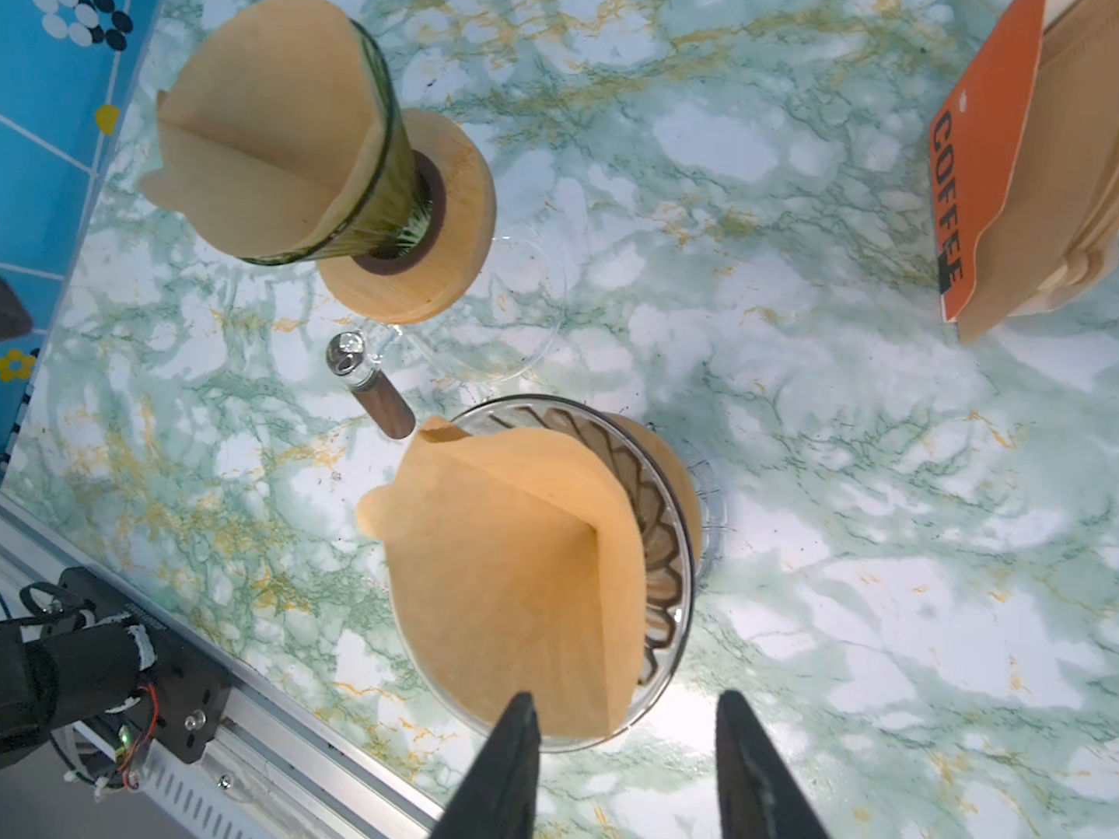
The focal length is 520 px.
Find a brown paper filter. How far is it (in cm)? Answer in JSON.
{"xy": [501, 520], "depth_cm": 21.0}
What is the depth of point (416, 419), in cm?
38.5
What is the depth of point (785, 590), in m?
0.311
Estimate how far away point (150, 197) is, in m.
0.195
